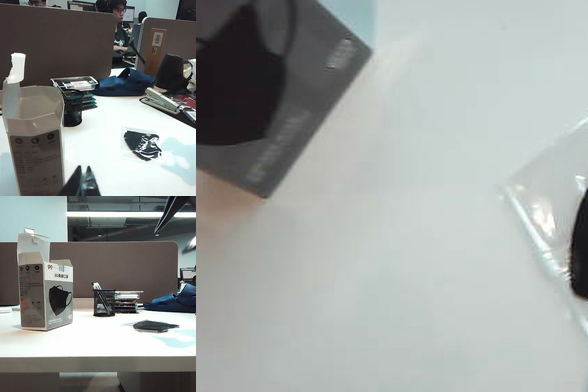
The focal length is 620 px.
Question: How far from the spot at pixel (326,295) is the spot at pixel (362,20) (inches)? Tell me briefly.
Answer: It comes to 7.3 inches.

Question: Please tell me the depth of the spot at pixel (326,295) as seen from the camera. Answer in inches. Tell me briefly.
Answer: Its depth is about 14.4 inches.

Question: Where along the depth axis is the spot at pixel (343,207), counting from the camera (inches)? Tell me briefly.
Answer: Roughly 15.0 inches from the viewpoint.

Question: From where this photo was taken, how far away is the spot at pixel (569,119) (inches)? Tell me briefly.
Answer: Looks like 12.3 inches.

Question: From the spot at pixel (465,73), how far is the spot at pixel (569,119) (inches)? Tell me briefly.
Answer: Looks like 3.0 inches.

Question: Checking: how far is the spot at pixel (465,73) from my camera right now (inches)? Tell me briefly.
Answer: Around 14.2 inches.

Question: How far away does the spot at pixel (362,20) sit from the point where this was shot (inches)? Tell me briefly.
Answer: Roughly 16.7 inches.

